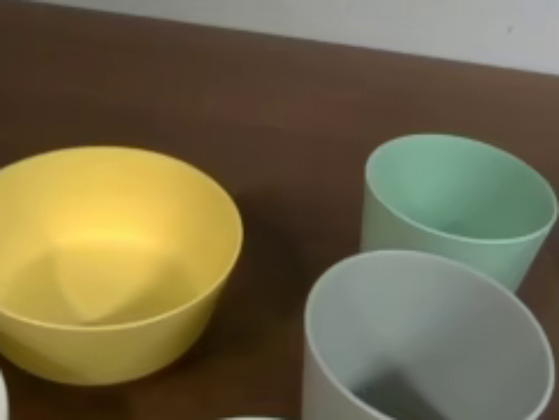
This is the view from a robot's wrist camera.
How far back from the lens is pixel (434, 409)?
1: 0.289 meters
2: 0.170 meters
1: 0.289 meters
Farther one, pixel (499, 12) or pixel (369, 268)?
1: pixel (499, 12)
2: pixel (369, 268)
1: pixel (499, 12)
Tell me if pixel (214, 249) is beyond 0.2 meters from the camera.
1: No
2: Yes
2: Yes
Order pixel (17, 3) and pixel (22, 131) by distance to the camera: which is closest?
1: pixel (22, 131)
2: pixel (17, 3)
1: pixel (22, 131)
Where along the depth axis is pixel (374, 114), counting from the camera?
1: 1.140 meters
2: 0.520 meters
2: 0.520 meters
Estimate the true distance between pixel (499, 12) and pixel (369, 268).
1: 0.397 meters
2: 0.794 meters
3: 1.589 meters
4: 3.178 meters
1: 0.397 meters
